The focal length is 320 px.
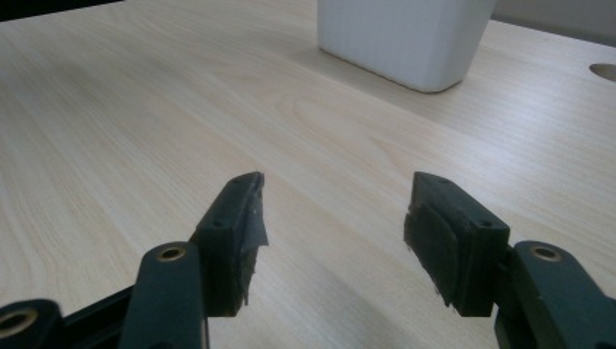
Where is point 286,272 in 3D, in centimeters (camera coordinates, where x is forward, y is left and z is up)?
(13.8, 0.9, -4.3)

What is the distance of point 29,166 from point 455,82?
305 mm

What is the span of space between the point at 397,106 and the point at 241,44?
0.597 ft

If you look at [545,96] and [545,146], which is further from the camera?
[545,96]

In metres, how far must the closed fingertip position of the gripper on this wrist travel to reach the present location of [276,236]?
0.052

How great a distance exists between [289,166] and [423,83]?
0.448 ft

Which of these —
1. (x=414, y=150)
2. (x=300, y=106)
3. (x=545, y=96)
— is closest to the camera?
(x=414, y=150)

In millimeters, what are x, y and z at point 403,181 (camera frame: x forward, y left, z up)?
(182, -55, -4)

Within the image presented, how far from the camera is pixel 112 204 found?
16.5 centimetres

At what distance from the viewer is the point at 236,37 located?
0.344m

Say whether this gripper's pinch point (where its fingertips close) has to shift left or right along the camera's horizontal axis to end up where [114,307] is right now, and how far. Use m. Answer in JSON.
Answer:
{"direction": "left", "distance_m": 0.046}

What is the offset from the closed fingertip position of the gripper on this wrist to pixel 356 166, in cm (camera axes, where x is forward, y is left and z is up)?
(7.9, -2.1, 1.1)

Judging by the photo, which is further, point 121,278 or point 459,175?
point 459,175

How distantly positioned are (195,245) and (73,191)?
14.8 cm

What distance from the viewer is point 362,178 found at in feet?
0.601

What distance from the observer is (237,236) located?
0.231ft

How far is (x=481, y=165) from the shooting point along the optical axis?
0.637ft

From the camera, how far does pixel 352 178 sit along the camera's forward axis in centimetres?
18.3

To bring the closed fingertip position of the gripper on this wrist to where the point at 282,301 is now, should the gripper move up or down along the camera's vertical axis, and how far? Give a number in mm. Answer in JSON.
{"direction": "down", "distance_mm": 45}

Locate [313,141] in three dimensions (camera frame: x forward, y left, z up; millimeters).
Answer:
(208, -4, 21)

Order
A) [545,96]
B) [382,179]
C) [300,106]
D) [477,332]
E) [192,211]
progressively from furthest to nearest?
1. [545,96]
2. [300,106]
3. [382,179]
4. [192,211]
5. [477,332]

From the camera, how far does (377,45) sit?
263mm

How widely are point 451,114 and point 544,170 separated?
0.072 metres

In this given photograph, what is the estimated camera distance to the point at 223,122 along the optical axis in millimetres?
222

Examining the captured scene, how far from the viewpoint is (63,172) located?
18.2cm

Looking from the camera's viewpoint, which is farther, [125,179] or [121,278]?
[125,179]
